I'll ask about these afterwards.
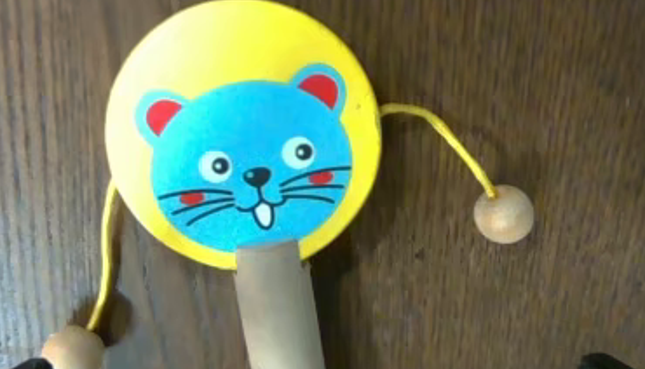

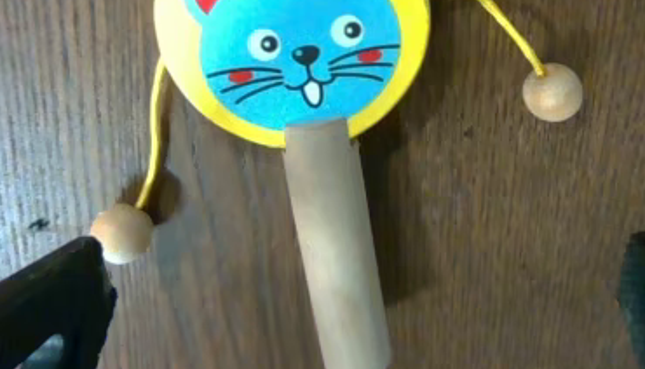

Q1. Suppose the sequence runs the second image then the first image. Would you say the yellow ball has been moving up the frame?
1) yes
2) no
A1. 2) no

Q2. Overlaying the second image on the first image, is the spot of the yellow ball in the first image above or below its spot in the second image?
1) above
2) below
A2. 2) below

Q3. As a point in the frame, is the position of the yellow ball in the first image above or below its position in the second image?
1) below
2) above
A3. 1) below

